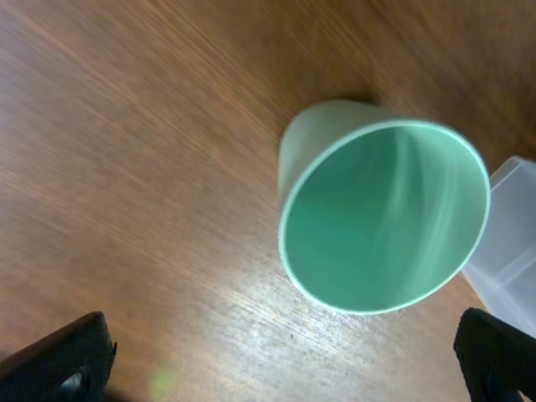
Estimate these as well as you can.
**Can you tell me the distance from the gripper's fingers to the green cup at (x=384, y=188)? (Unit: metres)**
0.120

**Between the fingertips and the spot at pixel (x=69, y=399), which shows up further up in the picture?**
the fingertips

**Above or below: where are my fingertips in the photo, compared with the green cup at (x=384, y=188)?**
below

